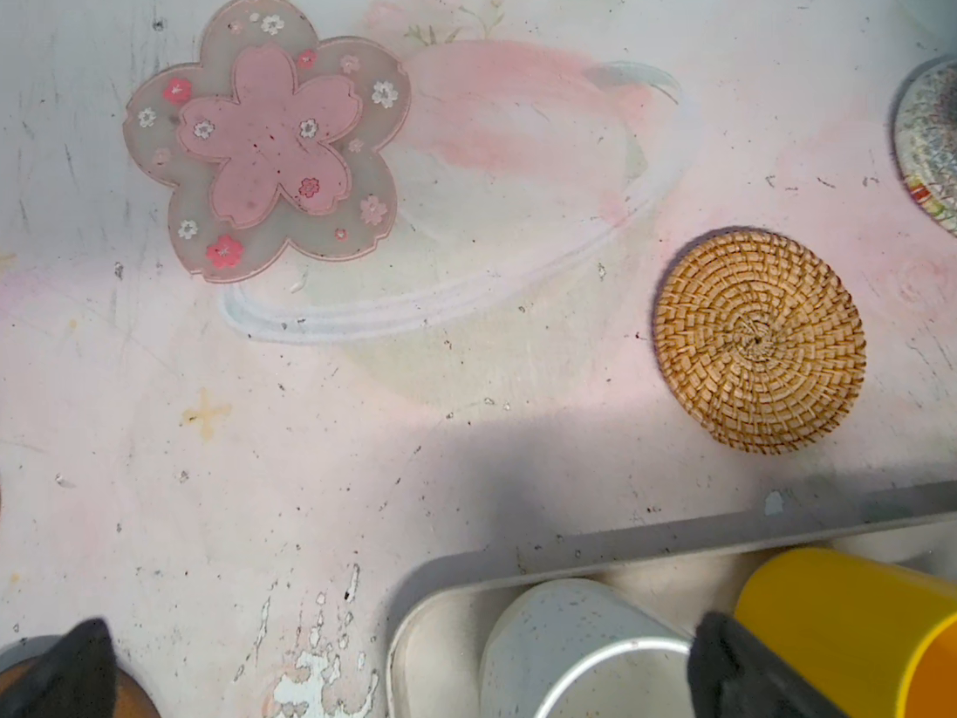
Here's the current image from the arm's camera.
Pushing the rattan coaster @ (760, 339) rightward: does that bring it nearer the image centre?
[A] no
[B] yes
[A]
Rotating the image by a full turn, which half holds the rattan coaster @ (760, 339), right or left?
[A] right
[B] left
[A]
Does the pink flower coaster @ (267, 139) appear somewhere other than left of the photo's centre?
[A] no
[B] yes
[A]
